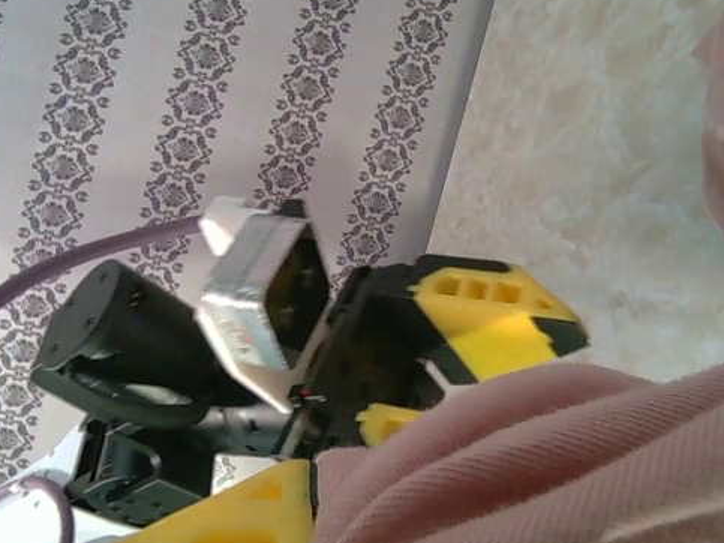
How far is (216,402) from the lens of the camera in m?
0.272

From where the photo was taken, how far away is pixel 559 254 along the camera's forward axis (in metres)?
0.529

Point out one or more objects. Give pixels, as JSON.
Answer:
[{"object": "t-shirt", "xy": [588, 476]}]

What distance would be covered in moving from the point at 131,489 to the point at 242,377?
12.6 cm

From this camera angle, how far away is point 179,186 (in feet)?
2.417

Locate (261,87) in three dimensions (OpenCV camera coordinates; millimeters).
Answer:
(-130, -236, 751)

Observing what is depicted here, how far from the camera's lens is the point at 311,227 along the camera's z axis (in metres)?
0.211

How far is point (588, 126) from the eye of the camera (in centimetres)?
53.2

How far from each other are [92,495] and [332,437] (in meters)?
0.178

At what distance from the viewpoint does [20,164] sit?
67.6 cm

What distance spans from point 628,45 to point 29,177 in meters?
0.652

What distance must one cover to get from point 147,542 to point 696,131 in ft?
1.492

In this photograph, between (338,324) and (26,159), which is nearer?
(338,324)

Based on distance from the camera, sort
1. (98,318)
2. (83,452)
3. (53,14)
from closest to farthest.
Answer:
(98,318) < (83,452) < (53,14)

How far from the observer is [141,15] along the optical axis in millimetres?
695

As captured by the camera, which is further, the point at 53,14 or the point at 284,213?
the point at 53,14

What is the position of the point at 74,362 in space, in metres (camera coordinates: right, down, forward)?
(-0.123, 0.039, 0.242)

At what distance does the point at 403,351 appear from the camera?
262 millimetres
